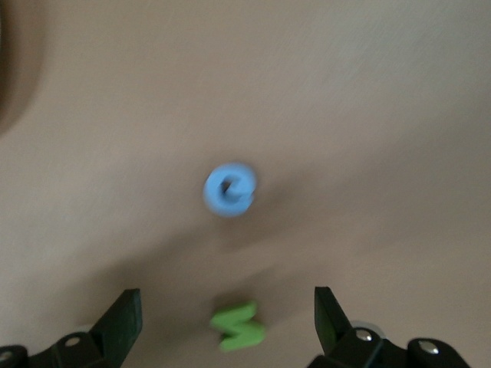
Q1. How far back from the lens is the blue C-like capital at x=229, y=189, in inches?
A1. Estimated at 7.6 in.

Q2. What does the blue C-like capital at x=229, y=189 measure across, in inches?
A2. That'd be about 1.2 in.

